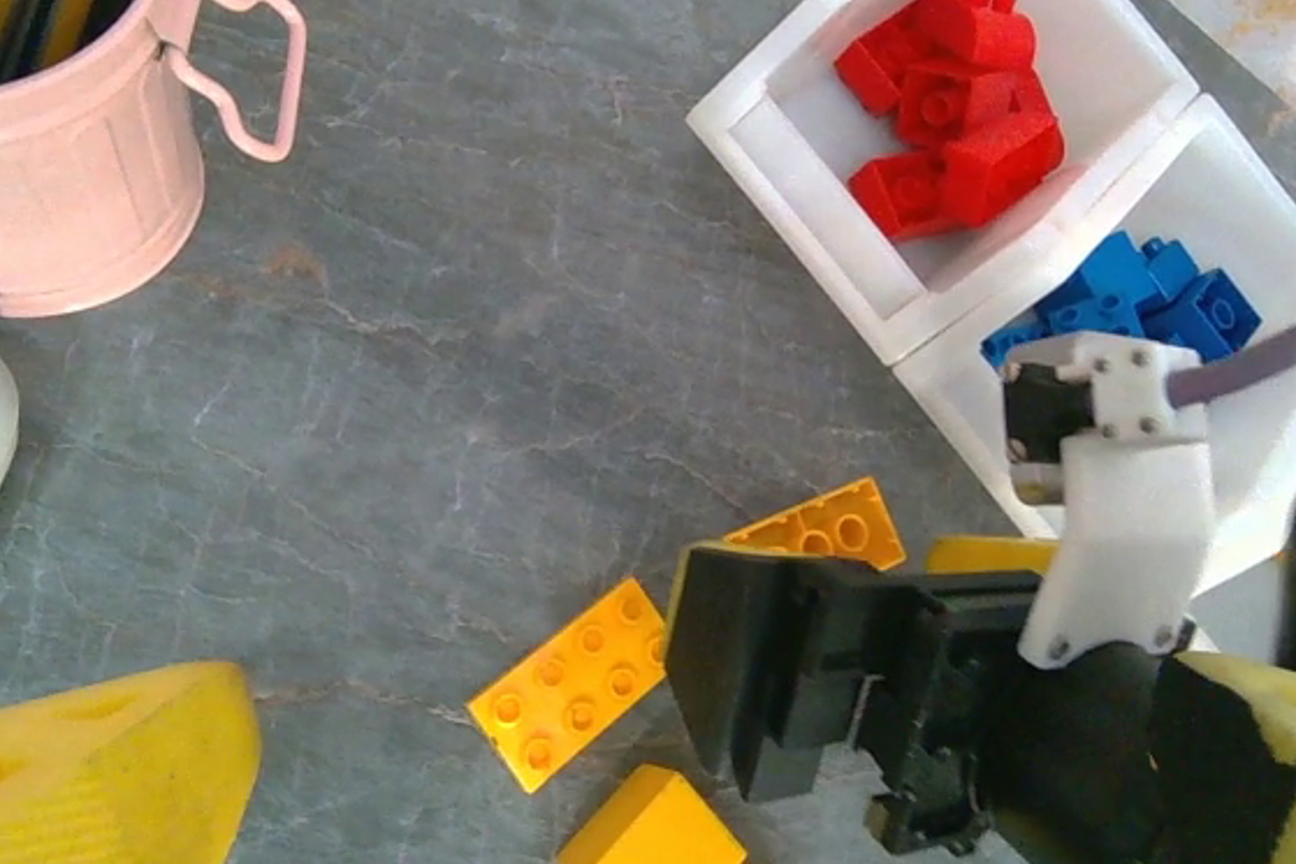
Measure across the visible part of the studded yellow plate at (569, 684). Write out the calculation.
Real size ≈ 3.2 cm
Edges: (546, 642), (611, 724)
Size in the image = √((611 − 546)² + (724 − 642)²) = 105 px
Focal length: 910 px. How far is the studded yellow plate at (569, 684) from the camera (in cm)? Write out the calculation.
Distance = focal length × real size ÷ size in the image = 910 × 3.2 ÷ 105 = 27.7 cm
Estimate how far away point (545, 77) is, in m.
0.350
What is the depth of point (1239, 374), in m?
0.186
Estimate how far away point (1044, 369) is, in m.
0.213
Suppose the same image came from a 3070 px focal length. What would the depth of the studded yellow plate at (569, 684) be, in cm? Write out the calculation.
Distance = focal length × real size ÷ size in the image = 3070 × 3.2 ÷ 105 = 93.6 cm
